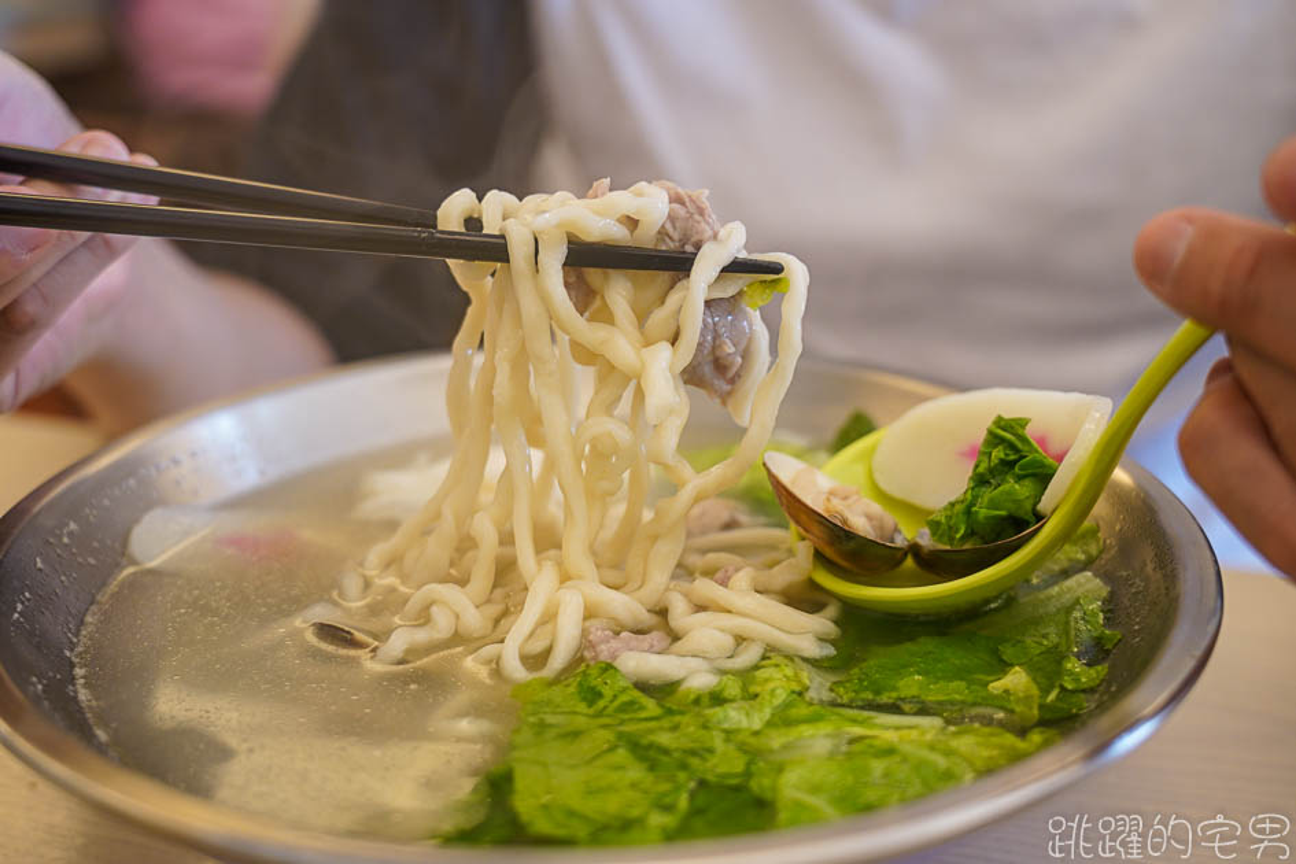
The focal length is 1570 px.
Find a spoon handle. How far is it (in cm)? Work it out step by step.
Location: (1114, 443)
Opposite edges: (1029, 567), (1196, 322)
Span in pixels = √((1196 − 1029)² + (567 − 322)²) = 297 px
Real span ≈ 5.4 cm
Distance from the camera = focal length × real span ÷ span in pixels = 1570 × 5.4 ÷ 297 = 28.5 cm
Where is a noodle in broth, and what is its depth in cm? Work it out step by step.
Location: (594, 462)
Opposite edges: (569, 664), (598, 187)
Span in pixels = √((598 − 569)² + (664 − 187)²) = 478 px
Real span ≈ 9.6 cm
Distance from the camera = focal length × real span ÷ span in pixels = 1570 × 9.6 ÷ 478 = 31.5 cm
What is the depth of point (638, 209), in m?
0.30
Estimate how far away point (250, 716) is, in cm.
27.9
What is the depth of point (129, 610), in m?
0.32
